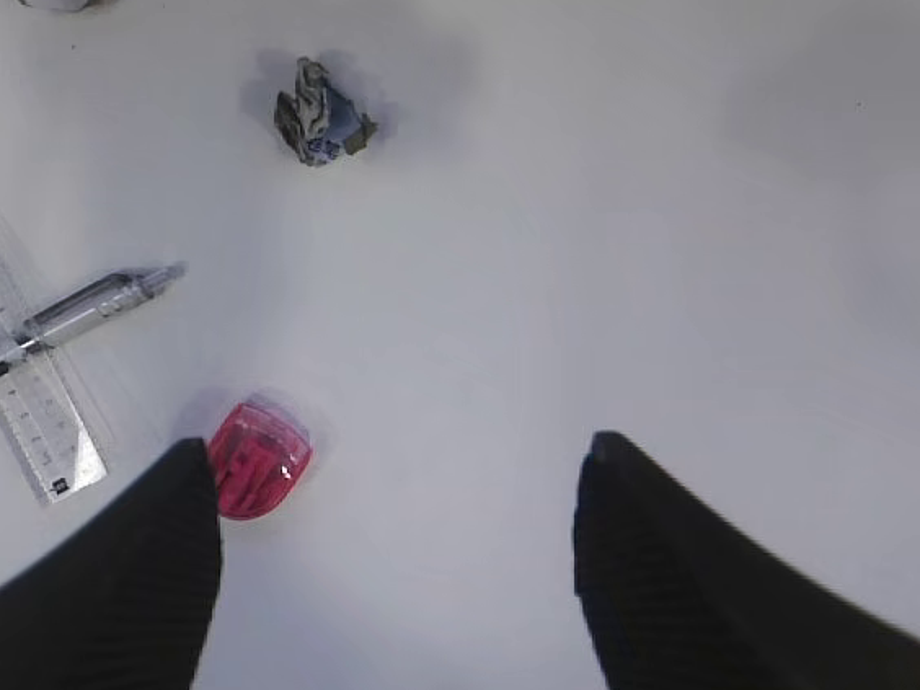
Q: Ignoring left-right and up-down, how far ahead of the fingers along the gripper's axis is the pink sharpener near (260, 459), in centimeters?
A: 15.8 cm
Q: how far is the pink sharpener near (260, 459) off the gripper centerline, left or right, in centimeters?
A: 4.9 cm to the left
